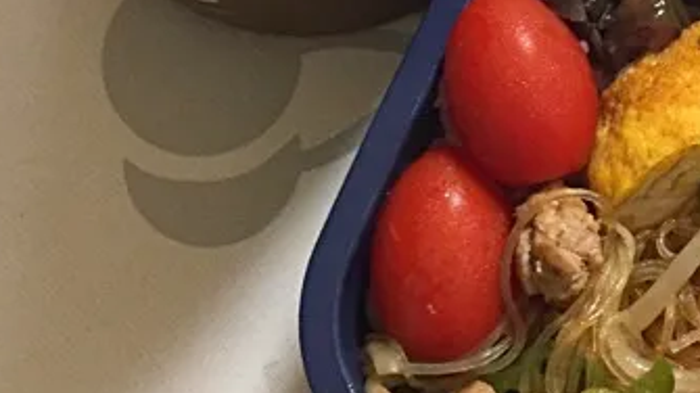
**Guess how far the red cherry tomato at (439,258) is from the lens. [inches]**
Estimated at 13.3 in.

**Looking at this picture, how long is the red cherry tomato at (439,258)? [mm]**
around 27 mm

